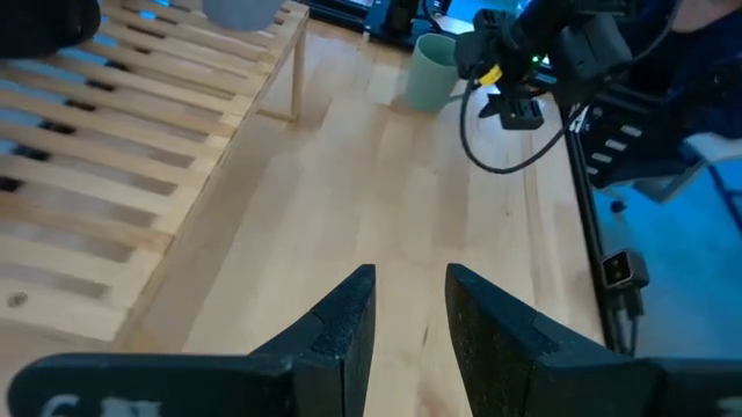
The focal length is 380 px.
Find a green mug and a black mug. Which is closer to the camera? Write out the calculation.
Green mug: pixel (434, 74), depth ≈ 57.2 cm
Black mug: pixel (44, 24), depth ≈ 27.4 cm
Comparison: 27.4 < 57.2
Closer: black mug
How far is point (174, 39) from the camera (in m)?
0.361
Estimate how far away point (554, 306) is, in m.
0.488
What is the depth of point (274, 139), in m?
0.546
